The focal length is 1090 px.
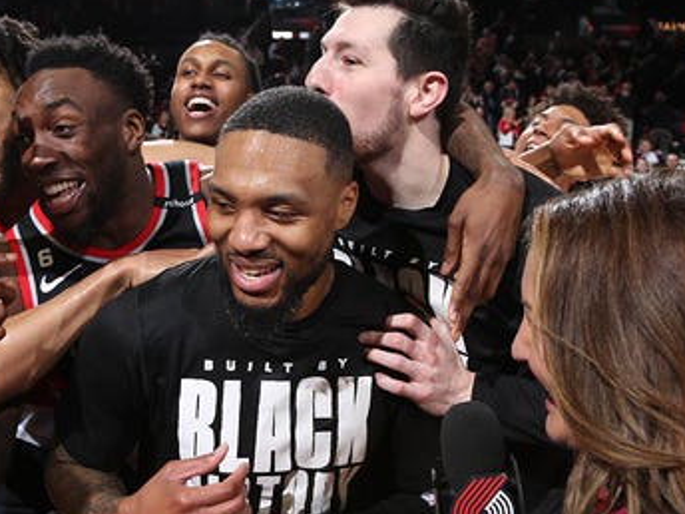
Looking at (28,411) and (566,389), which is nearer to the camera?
(566,389)

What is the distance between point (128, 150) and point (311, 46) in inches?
86.5

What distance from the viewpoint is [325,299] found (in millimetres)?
2123

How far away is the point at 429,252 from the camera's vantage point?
8.59 ft

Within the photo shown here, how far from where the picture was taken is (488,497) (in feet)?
4.83

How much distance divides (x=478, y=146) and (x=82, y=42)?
101cm

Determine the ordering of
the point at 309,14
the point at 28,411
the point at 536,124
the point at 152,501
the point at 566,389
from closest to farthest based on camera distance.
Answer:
the point at 566,389 < the point at 152,501 < the point at 28,411 < the point at 536,124 < the point at 309,14

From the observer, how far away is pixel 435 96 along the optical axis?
271cm

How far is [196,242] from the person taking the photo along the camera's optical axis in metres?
2.54

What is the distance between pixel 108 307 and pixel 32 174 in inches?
20.5

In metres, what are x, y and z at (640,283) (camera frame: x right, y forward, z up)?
(0.37, 1.37, -0.03)

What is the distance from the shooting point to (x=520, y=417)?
2.42 meters

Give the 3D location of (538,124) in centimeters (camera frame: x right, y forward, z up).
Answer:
(74, 413, 50)

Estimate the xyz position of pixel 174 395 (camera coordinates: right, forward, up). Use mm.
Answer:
(-316, 2034, -260)

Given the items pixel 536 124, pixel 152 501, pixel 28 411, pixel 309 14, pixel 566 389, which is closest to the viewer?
pixel 566 389

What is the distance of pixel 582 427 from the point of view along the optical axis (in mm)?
1389

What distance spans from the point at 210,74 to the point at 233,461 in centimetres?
195

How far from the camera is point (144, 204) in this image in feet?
8.27

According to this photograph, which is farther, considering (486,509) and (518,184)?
(518,184)

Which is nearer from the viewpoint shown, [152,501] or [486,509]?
[486,509]

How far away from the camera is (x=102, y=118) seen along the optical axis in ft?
8.09

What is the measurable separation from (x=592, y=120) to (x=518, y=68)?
14074 mm

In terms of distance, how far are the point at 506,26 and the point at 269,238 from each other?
60.3 ft
